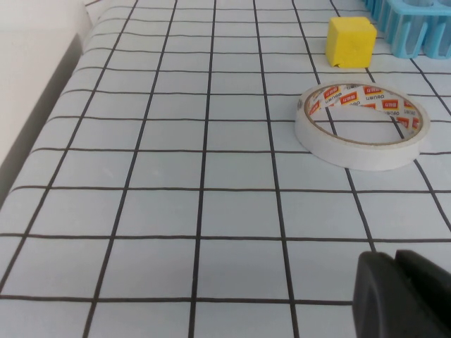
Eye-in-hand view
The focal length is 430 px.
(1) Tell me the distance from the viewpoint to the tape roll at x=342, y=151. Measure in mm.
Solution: 296 millimeters
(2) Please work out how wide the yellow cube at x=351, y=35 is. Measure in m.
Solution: 0.047 meters
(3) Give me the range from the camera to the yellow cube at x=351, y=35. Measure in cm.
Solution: 40.1 centimeters
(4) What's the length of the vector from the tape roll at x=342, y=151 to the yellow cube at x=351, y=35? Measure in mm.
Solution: 159 millimeters
